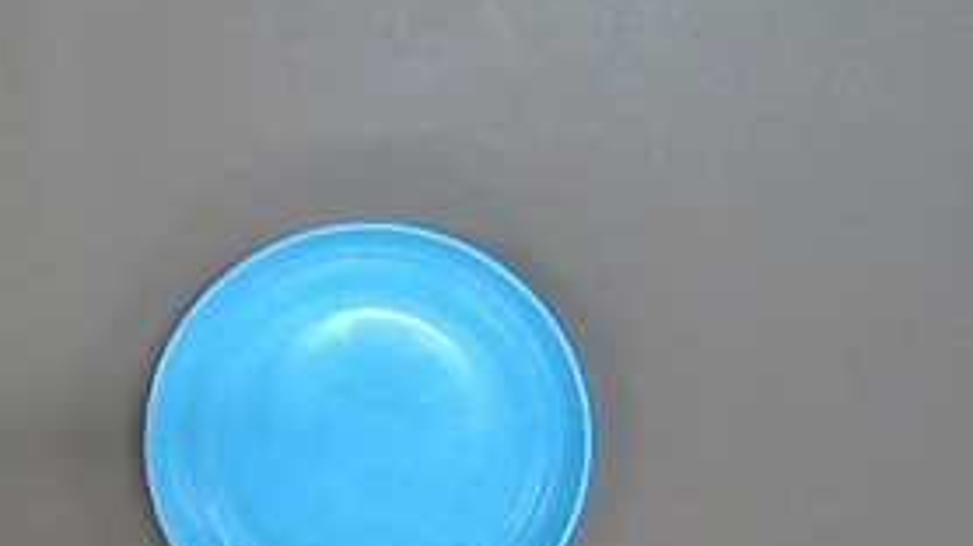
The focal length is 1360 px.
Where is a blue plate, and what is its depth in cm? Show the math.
Pixel: (369, 446)
Endpoints: (145, 442), (593, 442)
Apparent size = 593 - 145 = 448 px
Real size ≈ 19.7 cm
Distance from the camera = focal length * real size / apparent size = 1360 * 19.7 / 448 = 59.8 cm
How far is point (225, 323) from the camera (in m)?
0.60
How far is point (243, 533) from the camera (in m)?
0.62
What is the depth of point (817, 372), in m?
0.61
